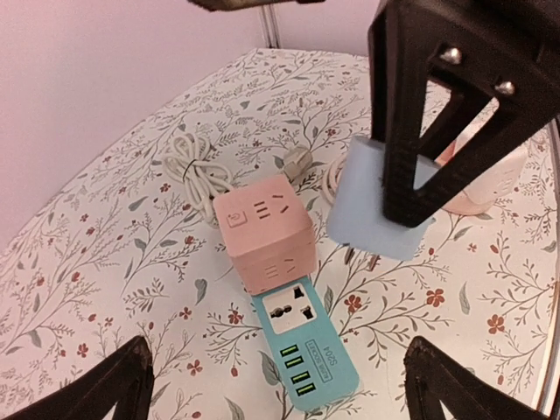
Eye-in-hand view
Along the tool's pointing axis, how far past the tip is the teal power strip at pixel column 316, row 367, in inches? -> 2.3 inches
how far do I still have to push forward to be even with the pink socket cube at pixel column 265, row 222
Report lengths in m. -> 0.113 meters
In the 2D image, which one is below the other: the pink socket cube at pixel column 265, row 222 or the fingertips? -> The fingertips
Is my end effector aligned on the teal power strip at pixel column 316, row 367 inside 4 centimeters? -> No
